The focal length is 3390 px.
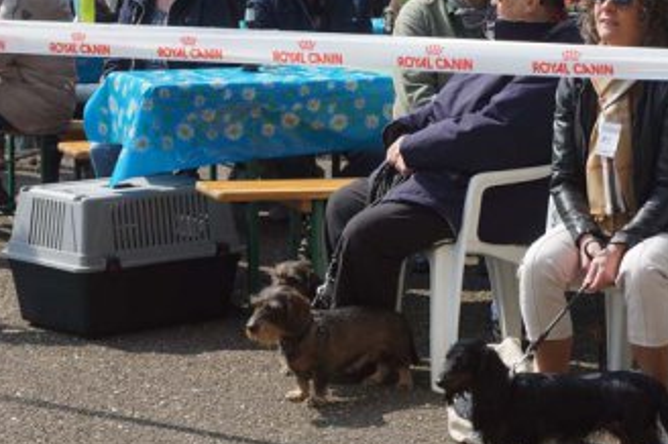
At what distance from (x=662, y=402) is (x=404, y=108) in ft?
11.6

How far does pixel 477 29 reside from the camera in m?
12.0

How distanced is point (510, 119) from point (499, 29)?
28 cm

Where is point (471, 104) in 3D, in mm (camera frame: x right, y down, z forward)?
(435, -370, 10713)

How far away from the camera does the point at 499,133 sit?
10.5 m

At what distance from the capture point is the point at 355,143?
1285 centimetres

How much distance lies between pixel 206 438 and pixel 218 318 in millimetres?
2671

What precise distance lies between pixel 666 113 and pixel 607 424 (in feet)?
3.18

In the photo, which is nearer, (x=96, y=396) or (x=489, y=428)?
(x=489, y=428)

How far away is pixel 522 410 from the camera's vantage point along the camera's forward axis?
29.0 feet

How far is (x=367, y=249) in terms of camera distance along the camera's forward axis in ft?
35.2

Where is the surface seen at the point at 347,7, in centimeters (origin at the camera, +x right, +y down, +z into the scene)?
(6, -90, 1422)

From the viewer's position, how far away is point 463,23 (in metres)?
12.0

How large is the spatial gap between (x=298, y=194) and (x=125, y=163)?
75cm

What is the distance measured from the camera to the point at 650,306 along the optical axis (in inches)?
363

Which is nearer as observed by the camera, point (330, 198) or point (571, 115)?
point (571, 115)

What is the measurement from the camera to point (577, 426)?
8.85 metres

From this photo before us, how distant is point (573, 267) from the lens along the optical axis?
956cm

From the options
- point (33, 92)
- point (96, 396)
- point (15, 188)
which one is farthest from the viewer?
point (15, 188)

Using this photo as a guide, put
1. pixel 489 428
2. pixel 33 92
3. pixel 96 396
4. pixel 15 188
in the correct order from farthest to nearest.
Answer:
pixel 15 188 → pixel 33 92 → pixel 96 396 → pixel 489 428

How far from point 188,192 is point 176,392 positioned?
5.94 ft

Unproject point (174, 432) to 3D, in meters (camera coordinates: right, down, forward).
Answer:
(-0.46, 0.61, 9.76)

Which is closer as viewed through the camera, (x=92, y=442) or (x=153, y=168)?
(x=92, y=442)
